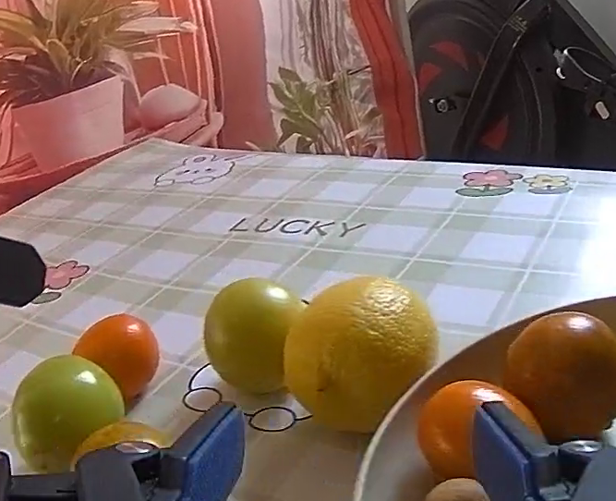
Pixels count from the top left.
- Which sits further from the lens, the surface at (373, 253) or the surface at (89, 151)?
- the surface at (89, 151)
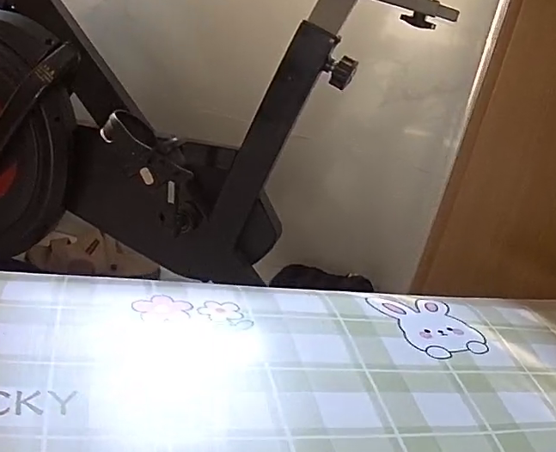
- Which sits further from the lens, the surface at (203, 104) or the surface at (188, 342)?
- the surface at (203, 104)
